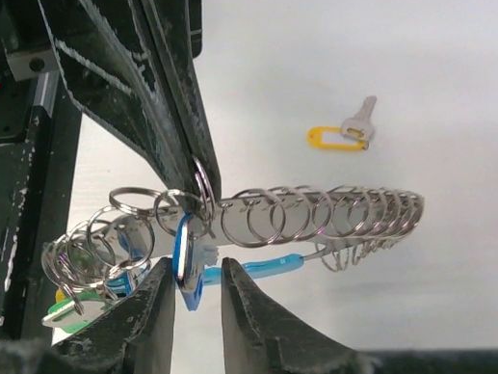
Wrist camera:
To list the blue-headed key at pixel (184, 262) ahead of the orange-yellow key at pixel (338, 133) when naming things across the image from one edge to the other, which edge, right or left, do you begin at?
left

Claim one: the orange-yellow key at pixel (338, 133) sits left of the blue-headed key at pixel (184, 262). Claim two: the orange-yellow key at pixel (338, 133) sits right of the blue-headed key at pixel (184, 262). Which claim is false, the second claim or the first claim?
the first claim

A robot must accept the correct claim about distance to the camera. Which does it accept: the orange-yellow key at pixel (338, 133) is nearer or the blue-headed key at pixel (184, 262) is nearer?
the blue-headed key is nearer

